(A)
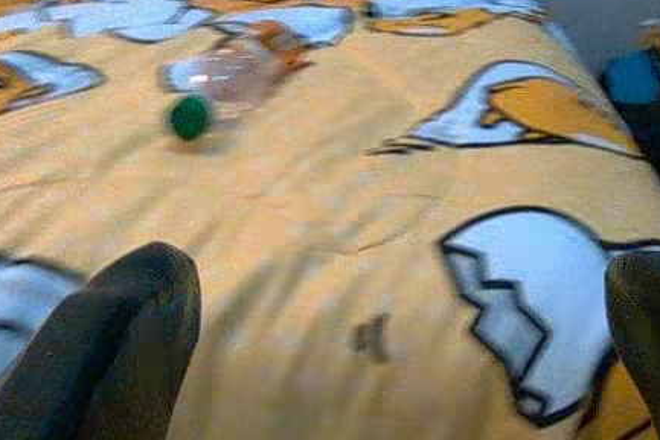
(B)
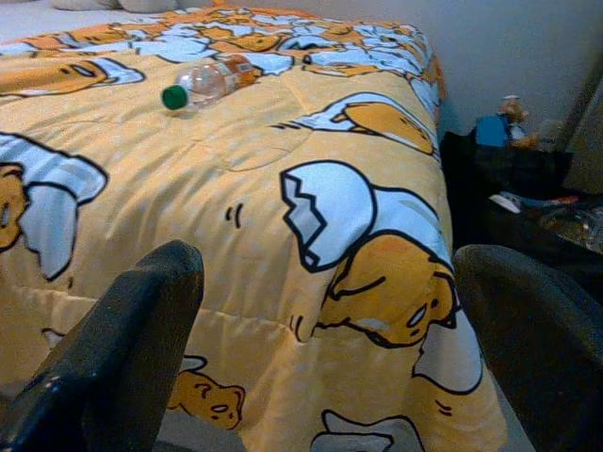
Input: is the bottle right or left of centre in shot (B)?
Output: Left.
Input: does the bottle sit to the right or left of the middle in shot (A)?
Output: Left.
